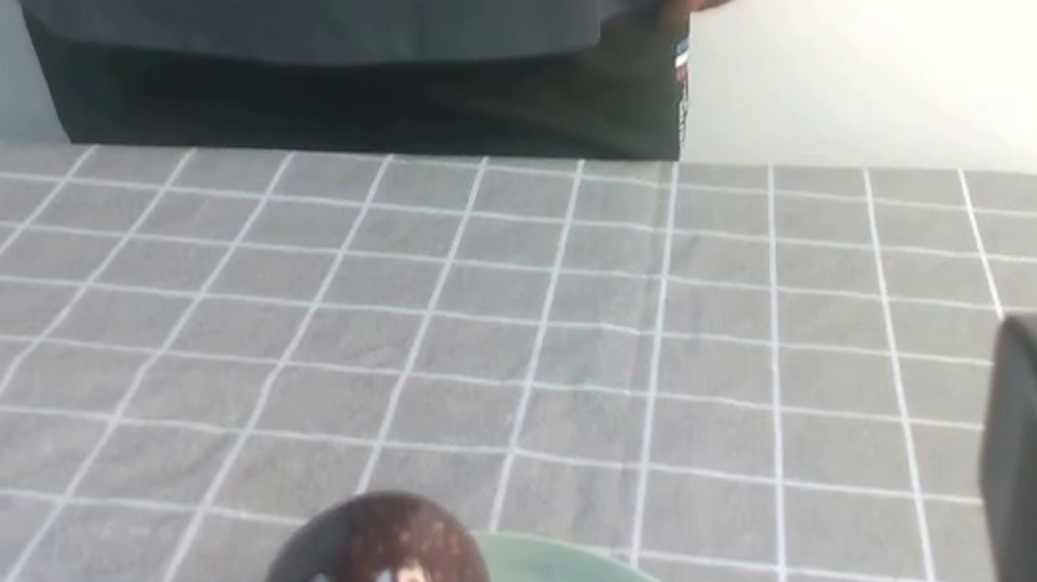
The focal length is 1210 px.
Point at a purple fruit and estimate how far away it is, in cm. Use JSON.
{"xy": [383, 569], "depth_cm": 33.3}
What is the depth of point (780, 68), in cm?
77.2
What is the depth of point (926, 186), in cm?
65.5
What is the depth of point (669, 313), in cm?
54.2
